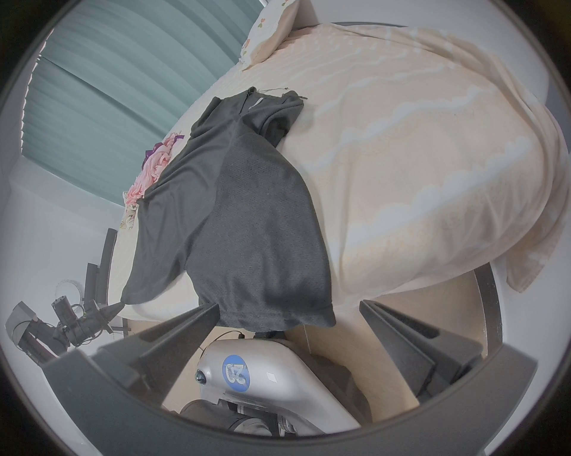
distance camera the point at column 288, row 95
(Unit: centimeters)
approx. 15.8 cm
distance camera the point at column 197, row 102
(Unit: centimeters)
approx. 74.5 cm
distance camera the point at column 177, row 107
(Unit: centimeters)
approx. 109.4 cm
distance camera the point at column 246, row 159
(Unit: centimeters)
approx. 12.1 cm
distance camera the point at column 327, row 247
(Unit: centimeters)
approx. 10.7 cm
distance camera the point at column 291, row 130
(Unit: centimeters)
approx. 15.7 cm
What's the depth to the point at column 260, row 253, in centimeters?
approx. 11.6 cm
